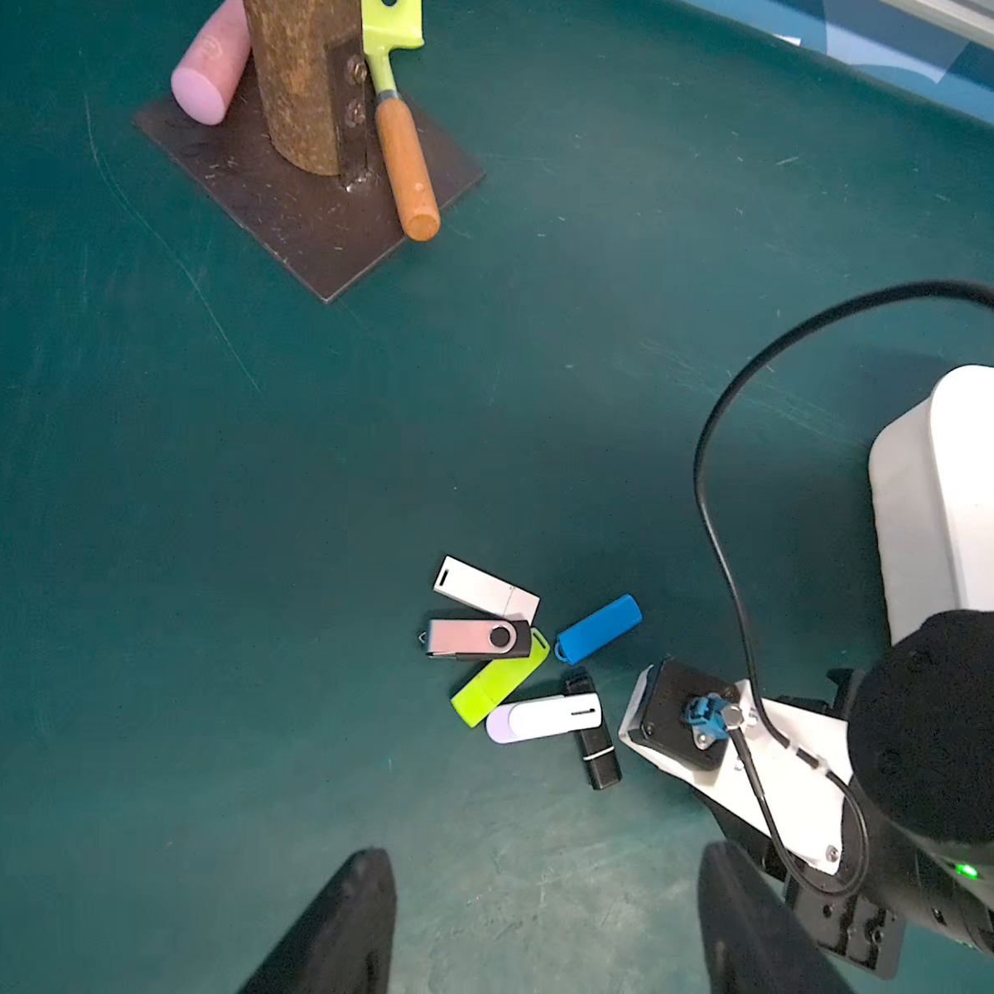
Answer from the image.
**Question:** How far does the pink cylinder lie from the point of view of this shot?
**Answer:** 28.9cm

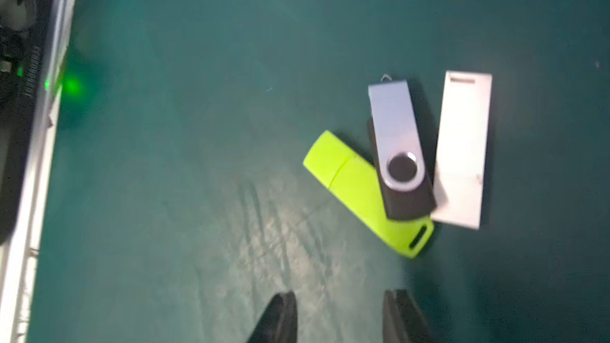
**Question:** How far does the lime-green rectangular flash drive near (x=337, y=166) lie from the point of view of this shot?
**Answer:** 15.1cm

